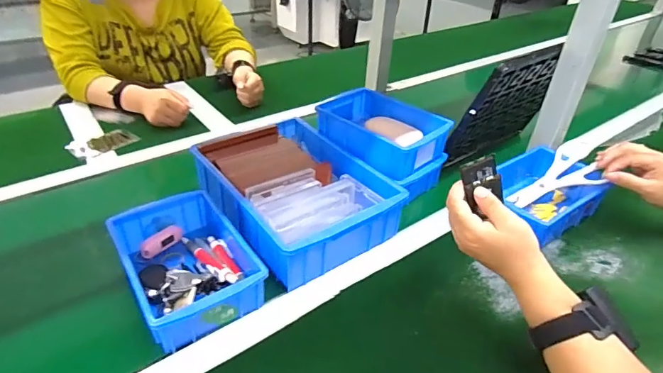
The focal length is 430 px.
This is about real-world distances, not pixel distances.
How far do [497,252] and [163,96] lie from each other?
2.250ft

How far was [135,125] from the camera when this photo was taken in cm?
87.9

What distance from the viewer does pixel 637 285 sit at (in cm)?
55.1

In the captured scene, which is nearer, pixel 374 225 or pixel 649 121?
pixel 374 225

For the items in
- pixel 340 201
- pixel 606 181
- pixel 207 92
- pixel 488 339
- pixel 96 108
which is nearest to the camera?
pixel 488 339

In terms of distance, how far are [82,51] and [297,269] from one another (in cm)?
74.8

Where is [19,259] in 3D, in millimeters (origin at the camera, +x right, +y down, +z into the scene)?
(-387, 90, 527)

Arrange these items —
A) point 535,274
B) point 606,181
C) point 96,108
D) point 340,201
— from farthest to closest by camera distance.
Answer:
point 96,108
point 606,181
point 340,201
point 535,274

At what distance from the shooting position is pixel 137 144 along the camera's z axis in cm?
80.6

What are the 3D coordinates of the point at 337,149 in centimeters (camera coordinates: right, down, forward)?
(1.0, -5.8, 68.1)

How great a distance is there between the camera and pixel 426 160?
2.211 ft

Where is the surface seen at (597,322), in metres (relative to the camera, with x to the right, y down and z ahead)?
(0.251, 0.128, 0.402)

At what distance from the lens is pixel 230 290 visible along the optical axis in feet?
1.53

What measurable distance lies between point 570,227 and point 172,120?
2.419 ft

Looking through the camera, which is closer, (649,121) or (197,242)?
(197,242)

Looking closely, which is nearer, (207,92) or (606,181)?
(606,181)

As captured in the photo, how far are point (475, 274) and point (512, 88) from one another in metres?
0.31

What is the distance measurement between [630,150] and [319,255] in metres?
0.47

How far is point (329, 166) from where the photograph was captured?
65.7 cm

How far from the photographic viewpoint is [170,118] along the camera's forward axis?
0.84 m

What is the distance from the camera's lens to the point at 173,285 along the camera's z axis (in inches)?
19.57

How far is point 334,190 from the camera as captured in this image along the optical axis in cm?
58.8

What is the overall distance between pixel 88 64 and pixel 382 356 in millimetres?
865
